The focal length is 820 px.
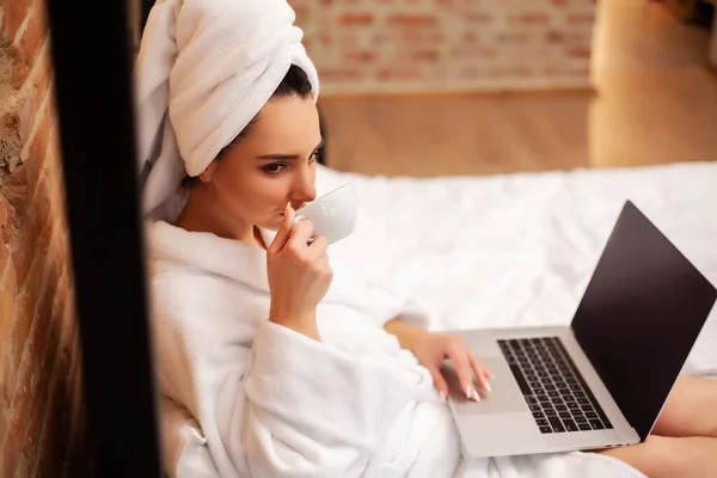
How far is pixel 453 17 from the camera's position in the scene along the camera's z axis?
12.7 ft

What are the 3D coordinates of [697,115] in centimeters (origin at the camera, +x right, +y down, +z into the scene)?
(148, -54, 360)

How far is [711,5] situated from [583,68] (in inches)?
44.6

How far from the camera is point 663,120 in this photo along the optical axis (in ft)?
11.7

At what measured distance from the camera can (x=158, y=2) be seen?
1.11 m

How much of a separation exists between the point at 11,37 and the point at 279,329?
0.48 meters

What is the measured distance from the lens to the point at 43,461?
1033 millimetres

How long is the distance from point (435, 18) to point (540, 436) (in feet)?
9.85

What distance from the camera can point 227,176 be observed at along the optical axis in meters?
1.09

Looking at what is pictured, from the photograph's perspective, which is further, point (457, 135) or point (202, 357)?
point (457, 135)

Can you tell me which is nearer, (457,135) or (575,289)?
(575,289)

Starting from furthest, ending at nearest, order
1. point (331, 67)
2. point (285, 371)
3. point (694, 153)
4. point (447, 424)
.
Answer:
point (331, 67) → point (694, 153) → point (447, 424) → point (285, 371)

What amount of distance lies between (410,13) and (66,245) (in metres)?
2.85

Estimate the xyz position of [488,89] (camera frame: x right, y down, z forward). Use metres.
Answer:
(0.63, -0.73, 3.99)

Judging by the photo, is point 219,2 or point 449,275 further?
point 449,275

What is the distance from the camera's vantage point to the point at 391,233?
190 cm

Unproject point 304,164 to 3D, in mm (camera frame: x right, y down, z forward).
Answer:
(-72, -99, 1088)

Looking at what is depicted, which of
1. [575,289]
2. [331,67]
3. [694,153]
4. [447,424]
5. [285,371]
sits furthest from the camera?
[331,67]

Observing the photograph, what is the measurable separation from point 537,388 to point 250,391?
506mm

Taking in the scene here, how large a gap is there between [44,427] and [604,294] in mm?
898

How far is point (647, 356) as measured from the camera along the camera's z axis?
1202 millimetres

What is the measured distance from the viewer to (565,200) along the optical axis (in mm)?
2002

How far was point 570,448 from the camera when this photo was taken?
115 cm
